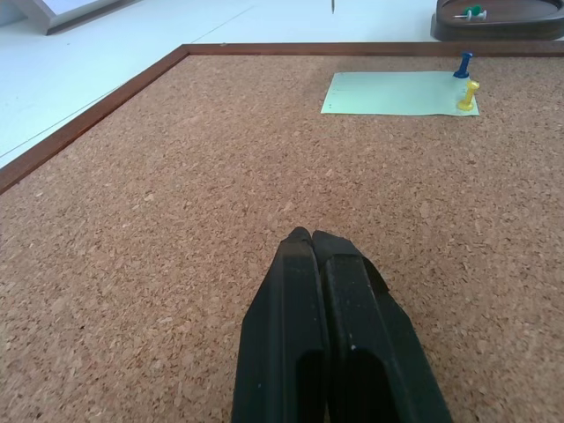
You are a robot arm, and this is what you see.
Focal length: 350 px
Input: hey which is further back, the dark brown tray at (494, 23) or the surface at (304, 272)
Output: the dark brown tray at (494, 23)
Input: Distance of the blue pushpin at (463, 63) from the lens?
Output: 7.5 inches
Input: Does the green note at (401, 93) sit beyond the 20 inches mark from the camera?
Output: no
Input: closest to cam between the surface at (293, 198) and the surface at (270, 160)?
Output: the surface at (293, 198)
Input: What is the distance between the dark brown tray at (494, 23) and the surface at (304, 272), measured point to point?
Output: 10.9 inches
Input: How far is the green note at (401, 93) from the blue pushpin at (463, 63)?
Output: 1.6 inches
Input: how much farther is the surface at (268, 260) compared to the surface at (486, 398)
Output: 1.5 inches
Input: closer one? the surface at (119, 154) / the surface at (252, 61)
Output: the surface at (119, 154)
